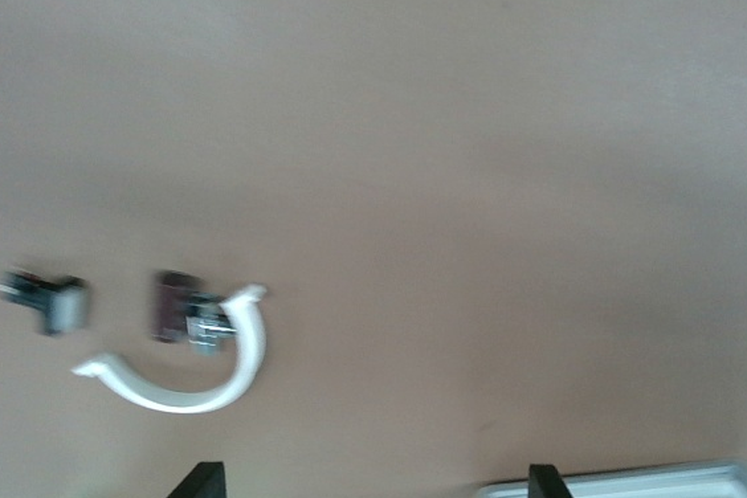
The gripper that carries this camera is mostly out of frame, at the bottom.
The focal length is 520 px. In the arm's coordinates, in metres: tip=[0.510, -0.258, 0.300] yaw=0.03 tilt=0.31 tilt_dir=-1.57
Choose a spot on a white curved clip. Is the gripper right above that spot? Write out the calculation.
White curved clip: at (188, 403)
Where the gripper would land: (400, 232)
Offset right in the picture ≈ -0.214 m
Offset up in the picture ≈ -0.169 m
Picture right, in the arm's axes = (cos(yaw), sin(yaw)) = (cos(0.03), sin(0.03)) = (1.000, 0.030)
Picture up, in the arm's axes = (-sin(yaw), cos(yaw)) = (-0.030, 1.000)
Move = offset right × picture right + offset up × picture up = -0.214 × (1.000, 0.030) + (-0.169) × (-0.030, 1.000) = (-0.209, -0.175) m
New position = tip + move = (0.510, -0.258) + (-0.209, -0.175) = (0.301, -0.433) m
Distance to move = √((-0.209)² + (-0.175)²) = 0.273 m
Lined up (within 0.02 m)? 0.273 ≥ 0.02, so no
